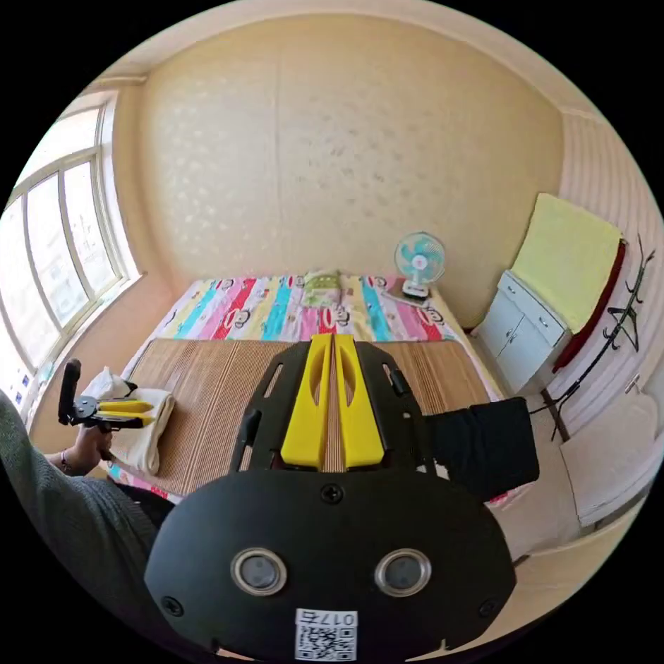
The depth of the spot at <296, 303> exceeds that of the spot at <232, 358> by 0.4 meters.
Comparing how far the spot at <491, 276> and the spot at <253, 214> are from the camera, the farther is the spot at <491, 276>.
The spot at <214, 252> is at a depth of 1.5 meters.
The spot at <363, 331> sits 1.2 meters from the camera.
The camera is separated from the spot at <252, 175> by 1.1 meters.
